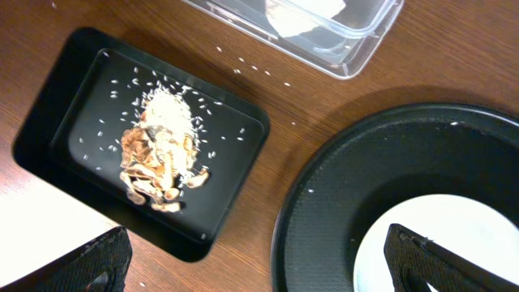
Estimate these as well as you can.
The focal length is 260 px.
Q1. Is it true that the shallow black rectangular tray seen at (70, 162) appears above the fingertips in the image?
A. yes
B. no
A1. A

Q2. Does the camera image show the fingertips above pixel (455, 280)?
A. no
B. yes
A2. B

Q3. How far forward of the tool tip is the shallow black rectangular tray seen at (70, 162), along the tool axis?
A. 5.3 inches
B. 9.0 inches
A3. B

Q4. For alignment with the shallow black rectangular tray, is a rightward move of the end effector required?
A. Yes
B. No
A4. B

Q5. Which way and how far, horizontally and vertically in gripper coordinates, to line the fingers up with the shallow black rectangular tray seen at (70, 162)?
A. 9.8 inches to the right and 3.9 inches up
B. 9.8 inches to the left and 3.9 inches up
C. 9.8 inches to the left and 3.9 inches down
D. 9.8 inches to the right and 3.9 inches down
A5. C

